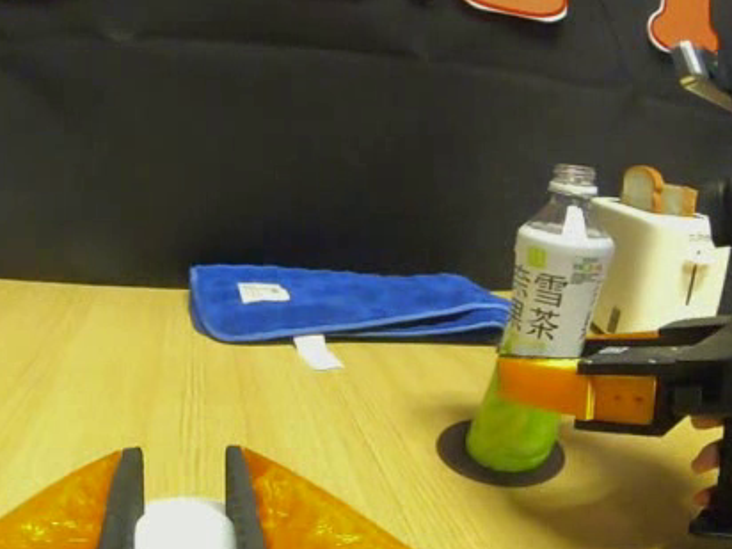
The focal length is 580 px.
From the camera, how far is the spot at pixel [324, 311]? The spot at pixel [324, 311] sits about 59.7 centimetres away.
Which is closer to where the photo was taken from, the folded blue towel located at [347, 301] or the bottle located at [551, 313]? The bottle, by the look of it.
Between the spot at pixel [151, 25] and the spot at pixel [363, 404], what's closest to the camera? The spot at pixel [363, 404], it seems.
